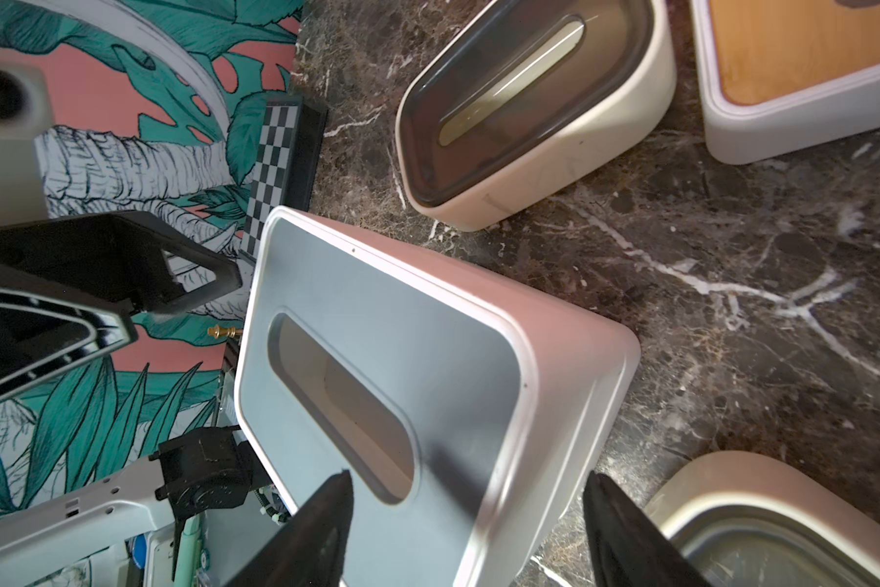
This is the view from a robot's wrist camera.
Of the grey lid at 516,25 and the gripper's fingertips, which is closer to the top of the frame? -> The grey lid at 516,25
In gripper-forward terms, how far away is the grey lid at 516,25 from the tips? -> Around 0.216 meters
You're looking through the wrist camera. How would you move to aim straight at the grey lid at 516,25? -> Right by 0.033 meters, up by 0.145 meters
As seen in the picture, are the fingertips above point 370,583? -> Yes
